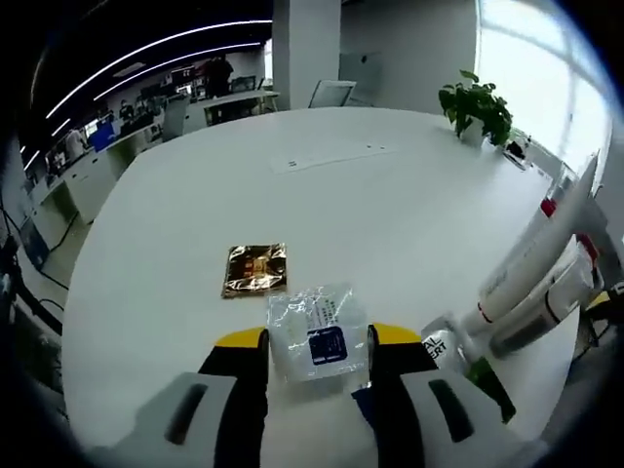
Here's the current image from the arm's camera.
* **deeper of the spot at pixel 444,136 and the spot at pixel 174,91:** The spot at pixel 174,91.
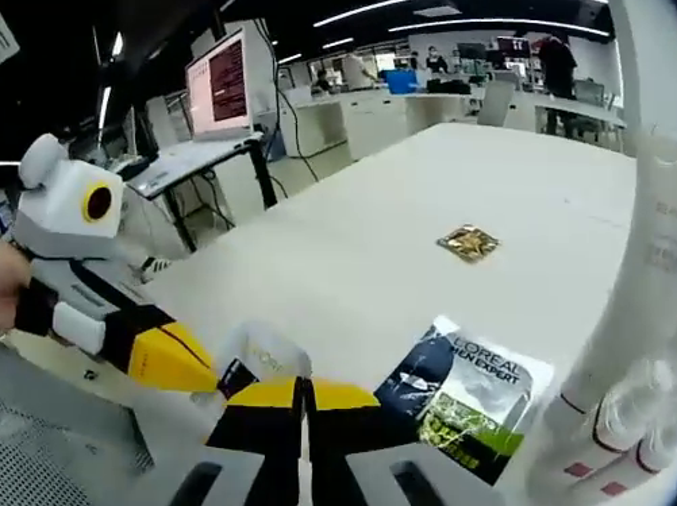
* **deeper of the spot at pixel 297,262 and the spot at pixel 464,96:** The spot at pixel 464,96.
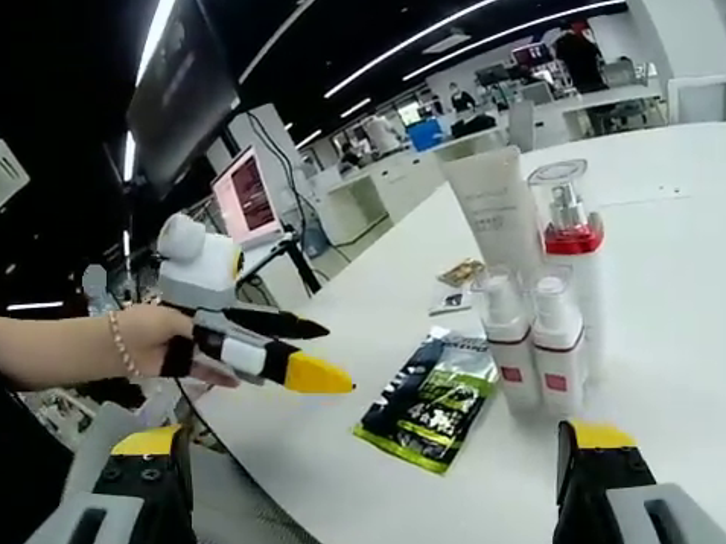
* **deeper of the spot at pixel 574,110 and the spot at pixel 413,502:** The spot at pixel 574,110.
